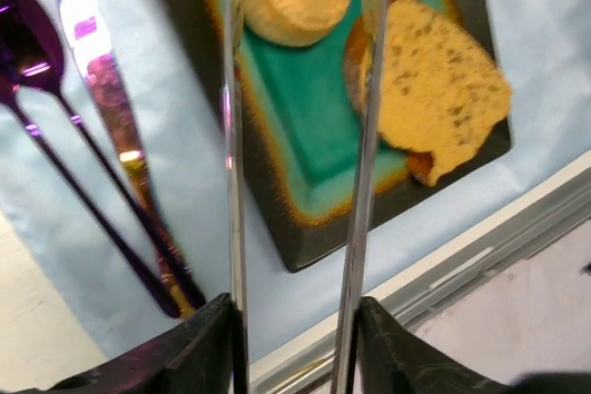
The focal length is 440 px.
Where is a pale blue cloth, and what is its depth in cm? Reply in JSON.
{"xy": [557, 31], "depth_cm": 35.3}
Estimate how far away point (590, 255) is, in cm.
44.8
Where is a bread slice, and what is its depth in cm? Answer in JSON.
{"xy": [289, 15], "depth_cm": 22.9}
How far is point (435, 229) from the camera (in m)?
0.362
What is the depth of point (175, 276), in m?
0.289
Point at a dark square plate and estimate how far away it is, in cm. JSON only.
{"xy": [302, 124], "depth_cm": 28.6}
